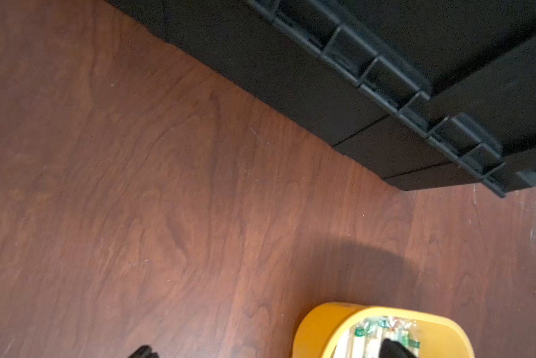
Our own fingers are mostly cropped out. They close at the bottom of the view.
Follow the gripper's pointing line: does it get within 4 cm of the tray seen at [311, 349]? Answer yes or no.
No.

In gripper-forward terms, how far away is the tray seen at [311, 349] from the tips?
~6.0 cm.

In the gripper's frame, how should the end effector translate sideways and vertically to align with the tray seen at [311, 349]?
Right 3.1 cm; down 8.6 cm.

